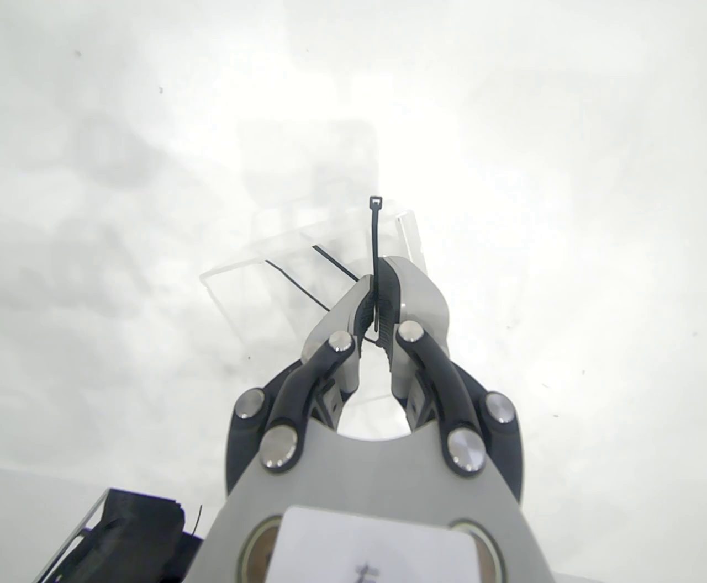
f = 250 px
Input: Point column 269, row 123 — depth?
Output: About 11.7 cm.
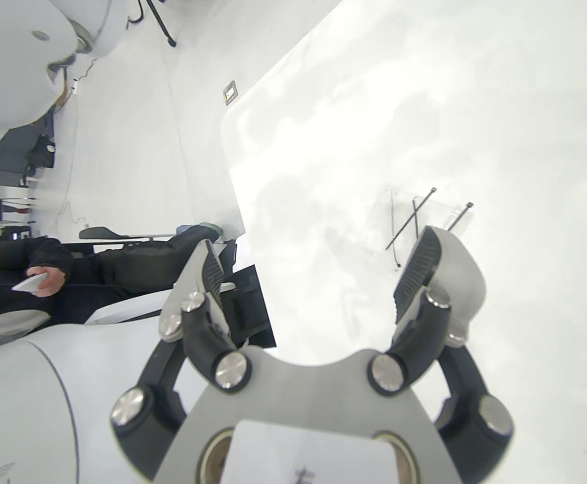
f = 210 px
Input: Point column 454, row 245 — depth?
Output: About 8.7 cm.
